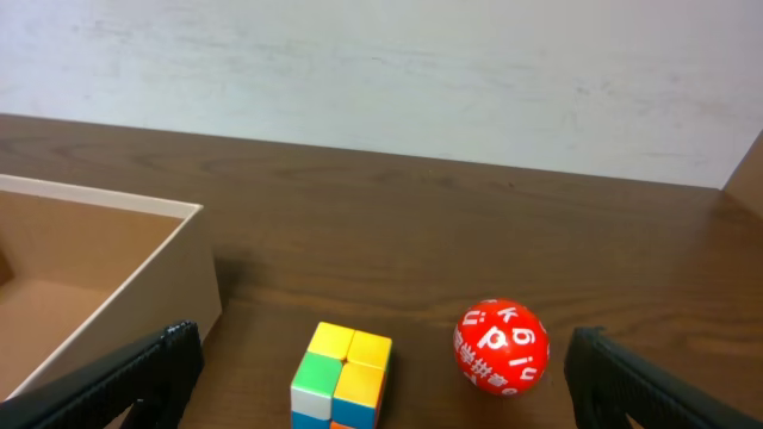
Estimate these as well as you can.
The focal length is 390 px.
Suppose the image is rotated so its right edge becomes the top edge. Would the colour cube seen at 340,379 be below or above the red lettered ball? below
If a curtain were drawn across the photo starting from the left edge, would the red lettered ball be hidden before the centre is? no
